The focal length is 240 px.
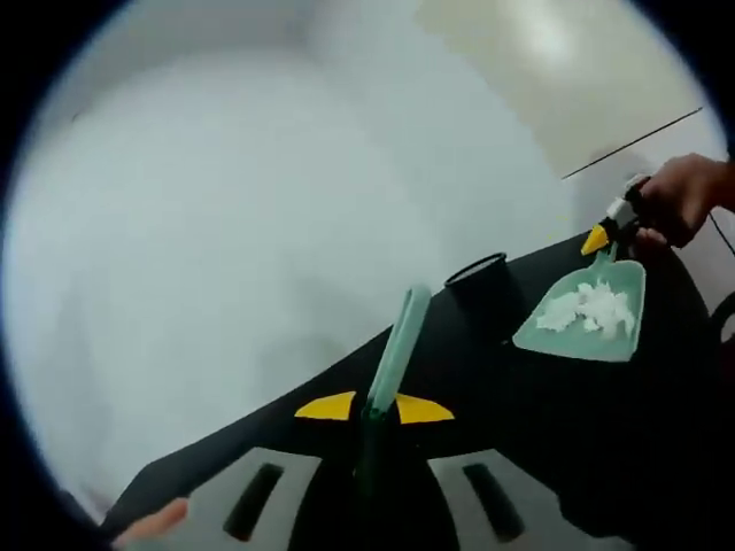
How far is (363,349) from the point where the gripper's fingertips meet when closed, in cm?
50.9

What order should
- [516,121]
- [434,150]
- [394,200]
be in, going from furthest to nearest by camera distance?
[394,200] > [434,150] > [516,121]

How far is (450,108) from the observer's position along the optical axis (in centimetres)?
60.5

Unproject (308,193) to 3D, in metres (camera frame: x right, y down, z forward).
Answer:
(-0.201, -0.265, 0.690)

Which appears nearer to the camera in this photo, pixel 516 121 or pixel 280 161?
pixel 516 121

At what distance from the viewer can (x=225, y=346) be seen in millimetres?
488

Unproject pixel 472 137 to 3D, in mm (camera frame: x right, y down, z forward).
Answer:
(301, -438, 606)

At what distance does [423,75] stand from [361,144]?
371 mm

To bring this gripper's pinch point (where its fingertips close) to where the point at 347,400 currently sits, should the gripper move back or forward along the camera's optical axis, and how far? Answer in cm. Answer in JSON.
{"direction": "back", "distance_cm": 2.7}

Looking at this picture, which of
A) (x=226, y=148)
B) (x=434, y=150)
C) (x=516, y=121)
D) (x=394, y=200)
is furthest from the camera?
(x=394, y=200)

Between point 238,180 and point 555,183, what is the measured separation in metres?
0.886

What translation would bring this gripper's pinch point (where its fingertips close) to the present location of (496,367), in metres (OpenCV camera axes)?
(0.130, 0.041, 0.094)

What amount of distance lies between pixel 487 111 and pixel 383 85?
44.4cm

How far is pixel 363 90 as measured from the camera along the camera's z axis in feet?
2.590

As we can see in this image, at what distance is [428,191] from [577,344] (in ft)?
2.485

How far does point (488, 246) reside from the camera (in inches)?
28.77

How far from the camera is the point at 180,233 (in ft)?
1.553

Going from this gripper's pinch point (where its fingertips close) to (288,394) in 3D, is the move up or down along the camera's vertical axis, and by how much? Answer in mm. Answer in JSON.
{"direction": "down", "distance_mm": 222}

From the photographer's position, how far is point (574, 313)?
19.2 cm

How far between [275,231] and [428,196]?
1.760 ft

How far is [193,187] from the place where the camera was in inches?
19.93

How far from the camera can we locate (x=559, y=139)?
0.407 meters

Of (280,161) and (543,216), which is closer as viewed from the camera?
(543,216)

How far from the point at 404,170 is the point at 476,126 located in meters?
0.331

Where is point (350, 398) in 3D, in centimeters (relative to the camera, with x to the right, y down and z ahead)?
(-1.0, 5.3, 9.9)

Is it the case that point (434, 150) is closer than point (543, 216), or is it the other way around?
point (543, 216)

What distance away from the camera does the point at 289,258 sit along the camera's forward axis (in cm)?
62.2
